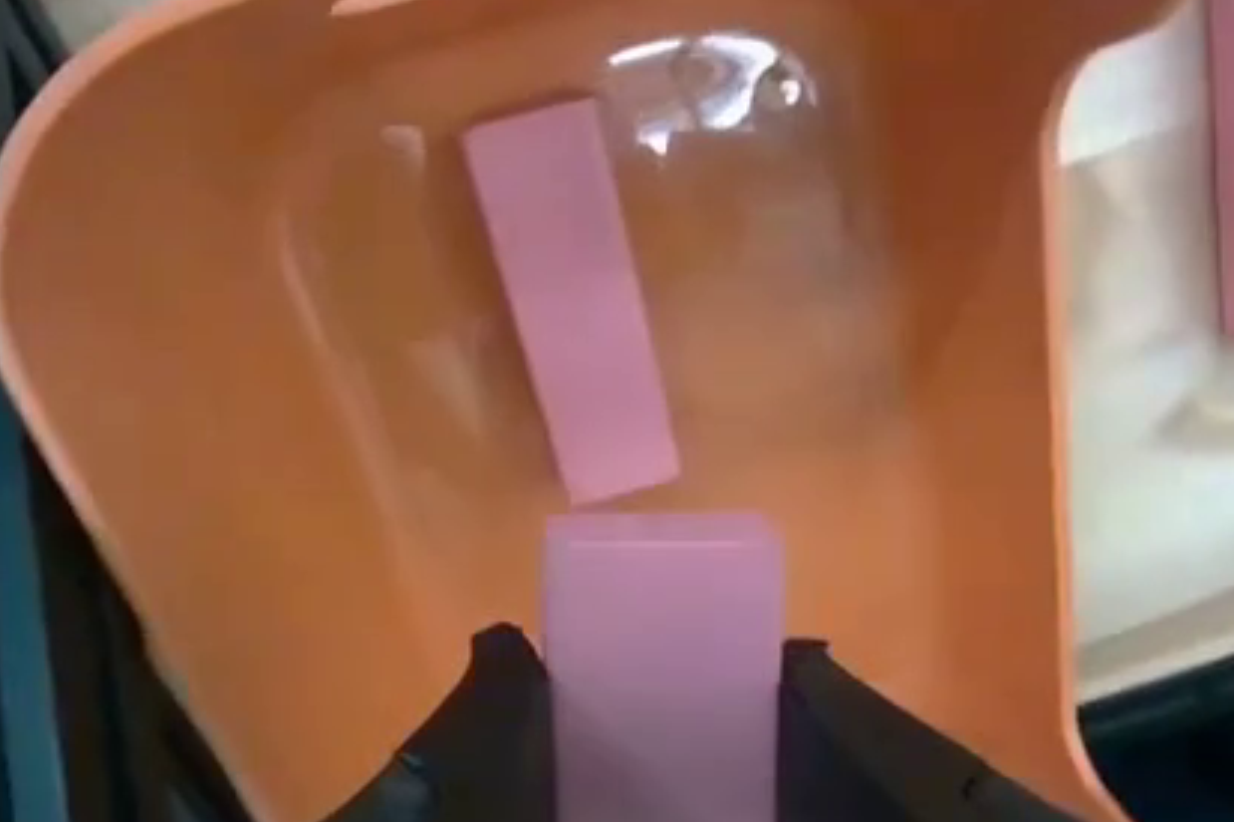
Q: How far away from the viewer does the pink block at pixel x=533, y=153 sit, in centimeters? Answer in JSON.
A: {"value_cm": 16.7}
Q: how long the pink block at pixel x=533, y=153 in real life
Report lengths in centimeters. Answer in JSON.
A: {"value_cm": 7.3}
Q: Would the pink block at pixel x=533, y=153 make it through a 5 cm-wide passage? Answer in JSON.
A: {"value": true}
